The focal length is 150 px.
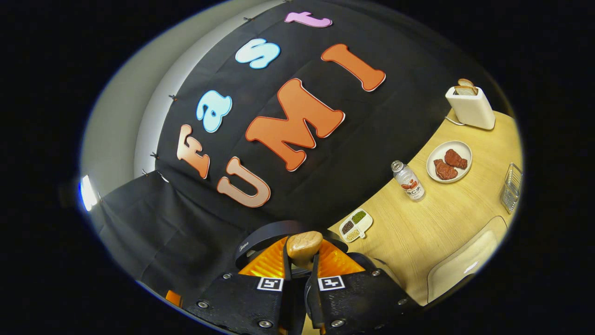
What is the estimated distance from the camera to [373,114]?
1.778 ft

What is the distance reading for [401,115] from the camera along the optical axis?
51.8 centimetres

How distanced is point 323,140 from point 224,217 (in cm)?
84.9

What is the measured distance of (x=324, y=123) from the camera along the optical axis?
1.909ft

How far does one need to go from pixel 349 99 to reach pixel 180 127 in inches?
38.15

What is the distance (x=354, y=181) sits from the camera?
26.55 inches

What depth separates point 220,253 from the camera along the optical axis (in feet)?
2.120

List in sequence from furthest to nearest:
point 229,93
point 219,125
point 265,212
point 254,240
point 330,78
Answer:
1. point 265,212
2. point 219,125
3. point 229,93
4. point 330,78
5. point 254,240

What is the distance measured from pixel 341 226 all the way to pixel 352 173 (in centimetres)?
30.5

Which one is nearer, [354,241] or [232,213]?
[354,241]

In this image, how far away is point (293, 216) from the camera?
0.809 meters

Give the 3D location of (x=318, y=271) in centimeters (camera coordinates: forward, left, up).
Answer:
(7.9, -1.4, -7.7)

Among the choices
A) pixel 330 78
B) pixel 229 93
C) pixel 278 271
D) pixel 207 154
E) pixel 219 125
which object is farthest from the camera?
pixel 207 154

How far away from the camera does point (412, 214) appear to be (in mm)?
380

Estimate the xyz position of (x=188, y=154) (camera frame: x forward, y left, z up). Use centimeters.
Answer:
(73.9, 69.7, 11.9)

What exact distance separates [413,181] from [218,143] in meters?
0.862

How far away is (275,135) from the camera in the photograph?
622 millimetres

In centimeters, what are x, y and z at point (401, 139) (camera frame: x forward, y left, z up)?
(56.3, -48.7, 16.9)

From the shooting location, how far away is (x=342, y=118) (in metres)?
0.566

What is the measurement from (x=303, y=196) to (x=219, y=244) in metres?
0.622

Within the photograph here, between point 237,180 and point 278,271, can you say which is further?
point 237,180

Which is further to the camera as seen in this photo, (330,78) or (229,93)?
(229,93)

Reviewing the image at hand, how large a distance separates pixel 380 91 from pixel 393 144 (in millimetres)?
284
